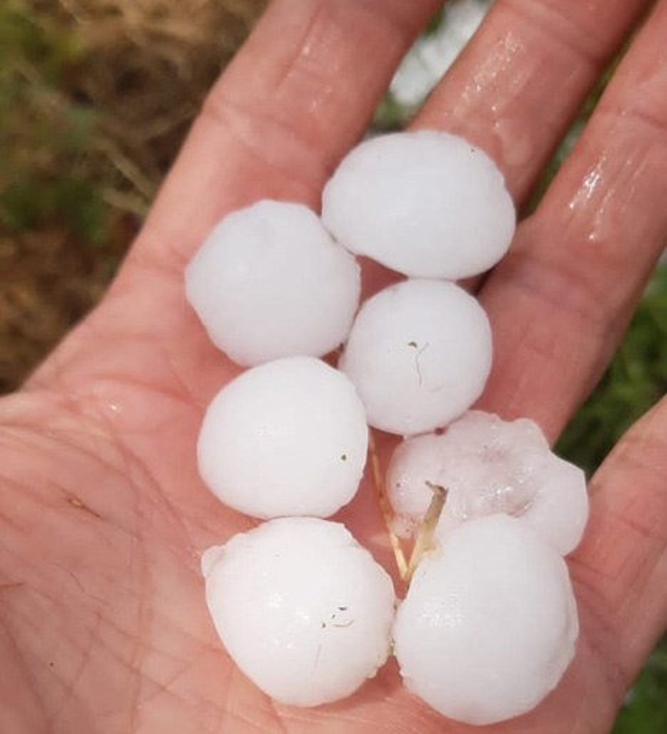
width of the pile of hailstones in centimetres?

4.6cm

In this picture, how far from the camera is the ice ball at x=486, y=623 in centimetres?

23.2cm

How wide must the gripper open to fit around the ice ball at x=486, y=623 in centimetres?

2.7cm

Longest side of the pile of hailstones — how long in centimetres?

7.8cm

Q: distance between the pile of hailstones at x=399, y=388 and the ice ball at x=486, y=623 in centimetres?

3.8cm

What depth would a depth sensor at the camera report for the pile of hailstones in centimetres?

25.3cm

